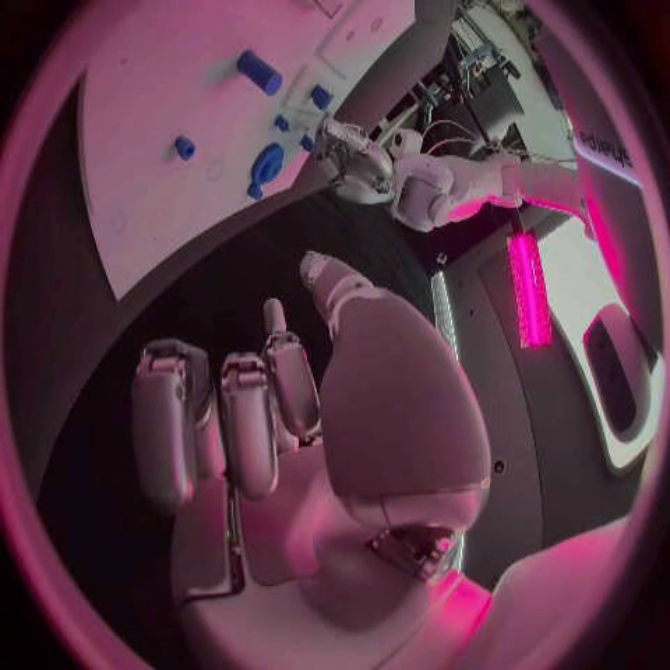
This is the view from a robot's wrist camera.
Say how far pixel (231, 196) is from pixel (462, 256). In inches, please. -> 116.3
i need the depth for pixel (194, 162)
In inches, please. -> 5.1
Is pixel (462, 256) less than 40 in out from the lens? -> no
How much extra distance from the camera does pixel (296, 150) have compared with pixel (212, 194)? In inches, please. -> 3.5
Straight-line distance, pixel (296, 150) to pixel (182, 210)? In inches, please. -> 9.0
